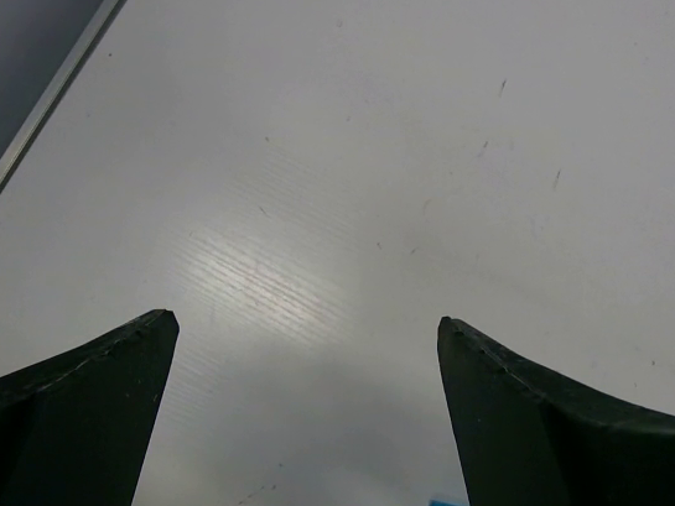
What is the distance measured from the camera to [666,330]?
38.3 centimetres

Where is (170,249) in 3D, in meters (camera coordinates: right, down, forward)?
(-0.122, -0.003, 0.353)

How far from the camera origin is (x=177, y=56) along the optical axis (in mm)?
380

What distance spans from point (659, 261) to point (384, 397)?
9.75 inches

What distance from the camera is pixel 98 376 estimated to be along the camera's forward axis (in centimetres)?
9.9

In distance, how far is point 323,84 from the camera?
38.8 cm

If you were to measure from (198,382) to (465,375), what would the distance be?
0.858 ft

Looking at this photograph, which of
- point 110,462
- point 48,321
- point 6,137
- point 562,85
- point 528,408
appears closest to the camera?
point 528,408

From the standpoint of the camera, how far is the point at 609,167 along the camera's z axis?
1.321ft

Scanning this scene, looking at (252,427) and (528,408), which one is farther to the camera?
(252,427)

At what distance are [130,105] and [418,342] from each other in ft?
0.92

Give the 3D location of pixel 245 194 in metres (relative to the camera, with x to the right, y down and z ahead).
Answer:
(-0.069, -0.043, 0.366)

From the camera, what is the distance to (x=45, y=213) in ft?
1.14

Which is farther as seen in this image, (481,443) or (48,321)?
(48,321)

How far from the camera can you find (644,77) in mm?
422

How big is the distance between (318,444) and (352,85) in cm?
27.4

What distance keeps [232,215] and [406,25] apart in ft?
0.70

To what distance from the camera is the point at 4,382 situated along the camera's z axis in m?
0.09

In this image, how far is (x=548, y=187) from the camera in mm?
393

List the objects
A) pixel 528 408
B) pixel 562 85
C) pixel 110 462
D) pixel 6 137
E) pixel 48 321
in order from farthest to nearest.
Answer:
1. pixel 562 85
2. pixel 6 137
3. pixel 48 321
4. pixel 110 462
5. pixel 528 408

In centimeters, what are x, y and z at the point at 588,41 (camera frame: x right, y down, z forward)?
(21.3, -18.0, 42.2)

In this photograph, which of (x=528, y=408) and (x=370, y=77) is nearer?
(x=528, y=408)

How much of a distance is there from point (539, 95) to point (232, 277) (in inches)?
11.38
